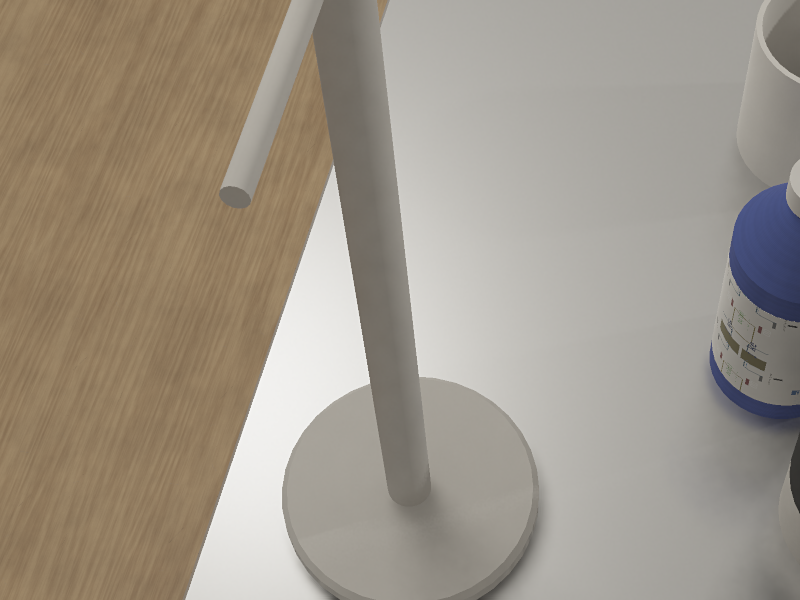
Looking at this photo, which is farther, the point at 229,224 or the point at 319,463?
the point at 229,224

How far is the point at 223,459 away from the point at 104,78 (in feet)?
1.73

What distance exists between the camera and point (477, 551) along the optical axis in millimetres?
788

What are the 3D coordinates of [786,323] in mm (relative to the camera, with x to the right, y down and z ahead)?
(179, 11, 752)

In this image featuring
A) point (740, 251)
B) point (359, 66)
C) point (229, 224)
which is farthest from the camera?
point (229, 224)

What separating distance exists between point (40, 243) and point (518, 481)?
1.09 meters

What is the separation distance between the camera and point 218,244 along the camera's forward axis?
176.6 centimetres

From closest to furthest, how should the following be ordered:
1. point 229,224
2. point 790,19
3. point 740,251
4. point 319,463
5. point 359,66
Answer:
point 359,66 < point 740,251 < point 319,463 < point 790,19 < point 229,224

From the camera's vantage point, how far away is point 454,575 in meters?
0.78

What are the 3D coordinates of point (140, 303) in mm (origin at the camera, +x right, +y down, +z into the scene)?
(-277, 4, 1732)

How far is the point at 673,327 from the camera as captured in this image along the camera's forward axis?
863mm

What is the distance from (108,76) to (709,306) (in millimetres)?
1182

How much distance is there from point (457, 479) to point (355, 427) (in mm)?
60

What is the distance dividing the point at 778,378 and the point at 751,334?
0.03m

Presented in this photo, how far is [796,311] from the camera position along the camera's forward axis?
74.2cm

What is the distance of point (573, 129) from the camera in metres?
0.94

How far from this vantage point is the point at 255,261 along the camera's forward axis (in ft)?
5.75

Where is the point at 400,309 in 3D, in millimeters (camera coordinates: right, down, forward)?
(0, 4, 649)

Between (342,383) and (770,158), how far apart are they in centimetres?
26.5

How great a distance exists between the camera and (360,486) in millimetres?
810

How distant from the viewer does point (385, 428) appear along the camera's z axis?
735 mm

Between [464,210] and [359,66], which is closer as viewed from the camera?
[359,66]
